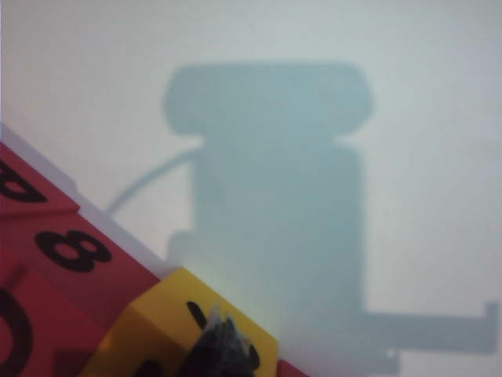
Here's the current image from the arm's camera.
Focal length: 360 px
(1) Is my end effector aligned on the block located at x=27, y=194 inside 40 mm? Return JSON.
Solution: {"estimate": false}
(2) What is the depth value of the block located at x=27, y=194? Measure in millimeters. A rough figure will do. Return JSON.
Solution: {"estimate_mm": 126}
